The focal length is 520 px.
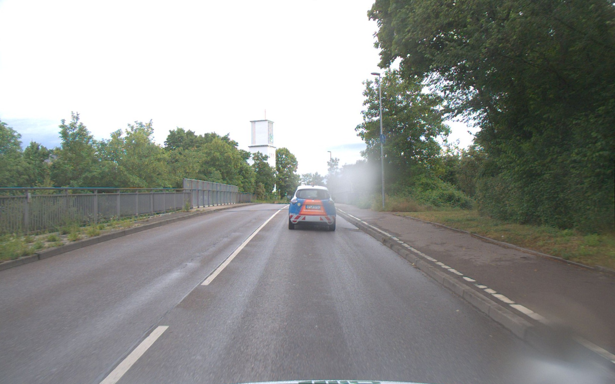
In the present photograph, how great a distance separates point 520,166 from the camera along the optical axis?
569 inches

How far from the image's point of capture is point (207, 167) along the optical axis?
2432 inches

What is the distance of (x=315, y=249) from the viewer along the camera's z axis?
41.5 feet

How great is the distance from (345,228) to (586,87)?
1000cm

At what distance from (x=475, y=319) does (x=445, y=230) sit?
9893 mm

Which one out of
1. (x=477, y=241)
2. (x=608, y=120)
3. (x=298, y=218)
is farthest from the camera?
(x=298, y=218)

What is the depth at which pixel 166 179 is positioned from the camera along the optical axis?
54.0m

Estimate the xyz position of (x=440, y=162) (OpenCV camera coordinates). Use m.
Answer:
(10.25, -1.99, 41.46)

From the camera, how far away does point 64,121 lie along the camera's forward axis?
4485 cm

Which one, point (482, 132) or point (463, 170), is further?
point (463, 170)

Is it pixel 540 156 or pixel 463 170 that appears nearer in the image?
pixel 540 156

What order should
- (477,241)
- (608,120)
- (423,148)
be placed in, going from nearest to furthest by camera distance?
1. (608,120)
2. (477,241)
3. (423,148)

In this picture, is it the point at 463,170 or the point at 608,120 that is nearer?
the point at 608,120

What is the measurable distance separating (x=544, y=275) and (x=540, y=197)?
6582 millimetres

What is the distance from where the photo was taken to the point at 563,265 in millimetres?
8782

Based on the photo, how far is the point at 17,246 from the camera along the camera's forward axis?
35.2 ft

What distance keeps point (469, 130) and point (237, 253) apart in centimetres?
1230

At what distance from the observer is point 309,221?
57.7ft

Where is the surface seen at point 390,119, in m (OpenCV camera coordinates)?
(6.08, -5.19, 40.48)

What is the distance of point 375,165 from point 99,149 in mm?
26134

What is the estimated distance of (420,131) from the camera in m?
41.6

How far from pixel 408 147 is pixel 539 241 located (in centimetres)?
3175

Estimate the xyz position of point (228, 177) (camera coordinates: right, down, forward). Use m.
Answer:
(-10.40, -1.38, 63.79)
